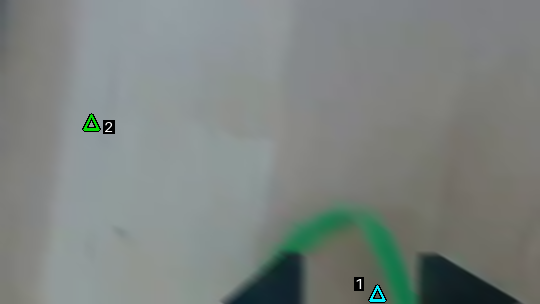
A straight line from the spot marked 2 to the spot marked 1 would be 9.7 cm long.
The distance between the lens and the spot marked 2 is 16.1 cm.
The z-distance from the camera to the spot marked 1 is 12.8 cm.
